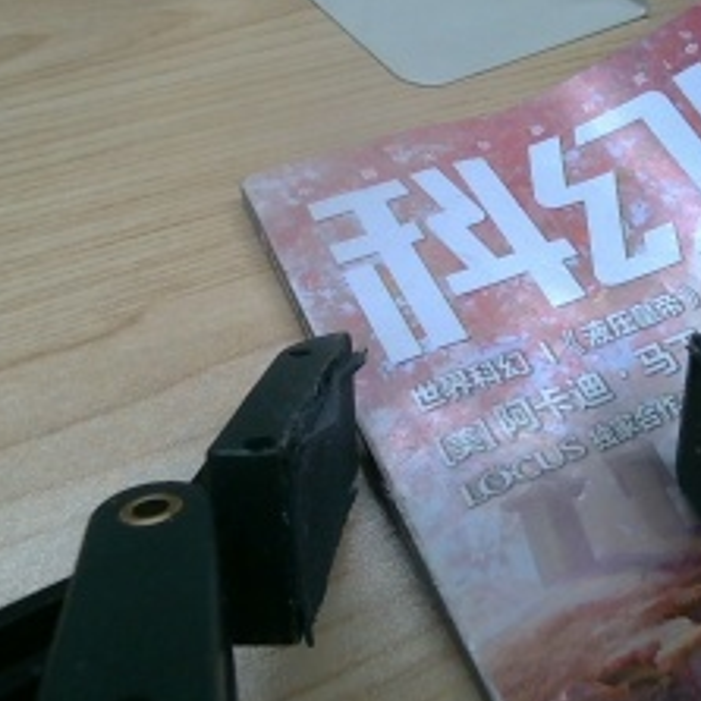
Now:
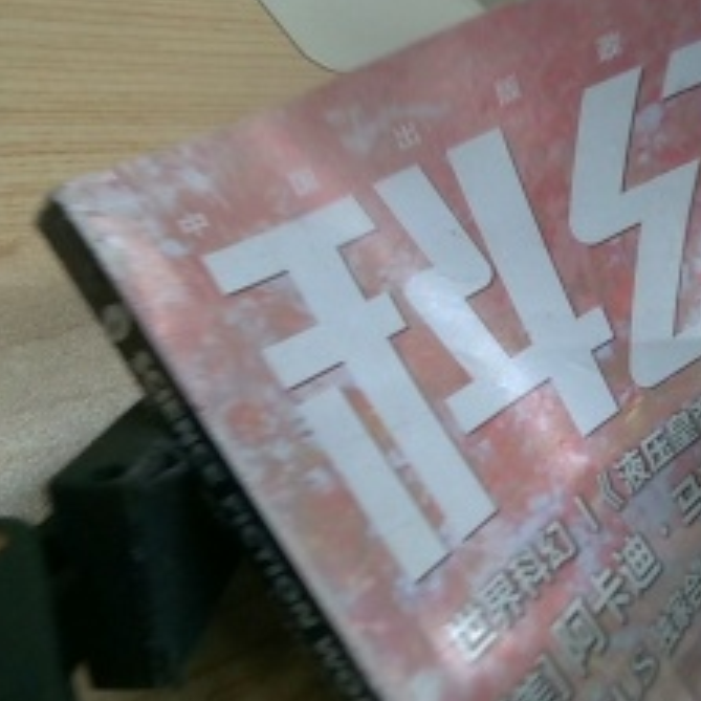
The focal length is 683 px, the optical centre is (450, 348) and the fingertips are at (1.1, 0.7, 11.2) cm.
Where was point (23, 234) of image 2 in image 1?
[144, 303]
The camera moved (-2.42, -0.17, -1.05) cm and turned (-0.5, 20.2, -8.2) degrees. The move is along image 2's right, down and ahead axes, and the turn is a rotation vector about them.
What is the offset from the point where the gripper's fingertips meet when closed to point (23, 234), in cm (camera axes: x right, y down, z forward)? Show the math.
Same point in image 1: (144, 303)
Lens distortion: small
Without the rotation = (144, 303) rotated by (0.5, -20.2, 8.2) degrees = (-203, 208)
Shift in x = -203 − 23 = -226 px
Pixels from centre = -203 − 450 = -653 px
Depth = (focal length × move right − pixels from centre × move ahead) / shift = (683 × (-2.42) − (-653) × (-1.05)) / (-226) = (-1652.86 − 685.65) / (-226) = -2338.51 / (-226) = 10.3 cm
Right of the camera = (x − centre x) × depth / focal length = (23 − 450) × 10.3 / 683 = -6.4 cm
Down from the camera = (y − centre y) × depth / focal length = (234 − 348) × 10.3 / 683 = -1.7 cm
Offset = (right, down, depth) − fingertips = (-6.4, -1.7, 10.3) − (1.1, 0.7, 11.2) = (-7.5, -2.4, -0.9) cm
Between the fingers? no
